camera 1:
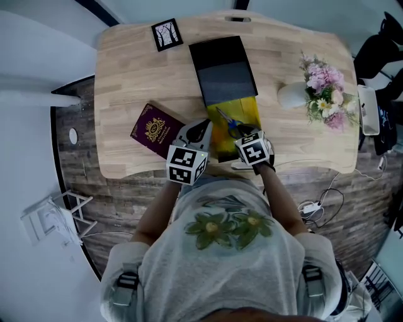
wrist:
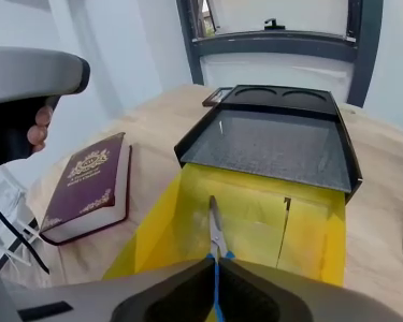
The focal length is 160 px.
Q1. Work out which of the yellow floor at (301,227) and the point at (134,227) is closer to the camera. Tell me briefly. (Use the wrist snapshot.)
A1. The yellow floor at (301,227) is closer.

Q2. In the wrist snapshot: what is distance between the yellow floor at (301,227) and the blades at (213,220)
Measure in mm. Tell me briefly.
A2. Around 106 millimetres.

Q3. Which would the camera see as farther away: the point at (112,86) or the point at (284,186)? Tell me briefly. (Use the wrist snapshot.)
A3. The point at (112,86) is further away.

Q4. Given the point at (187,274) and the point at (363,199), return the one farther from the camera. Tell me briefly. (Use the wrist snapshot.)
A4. The farther one is the point at (363,199).

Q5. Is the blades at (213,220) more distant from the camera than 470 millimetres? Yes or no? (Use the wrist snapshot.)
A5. no

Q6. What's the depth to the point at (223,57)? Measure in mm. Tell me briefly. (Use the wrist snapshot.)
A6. 889 millimetres.

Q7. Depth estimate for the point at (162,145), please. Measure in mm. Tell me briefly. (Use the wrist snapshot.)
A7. Somewhere near 369 millimetres.

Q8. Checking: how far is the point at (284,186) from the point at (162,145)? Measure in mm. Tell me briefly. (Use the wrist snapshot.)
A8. About 274 millimetres, straight-line.

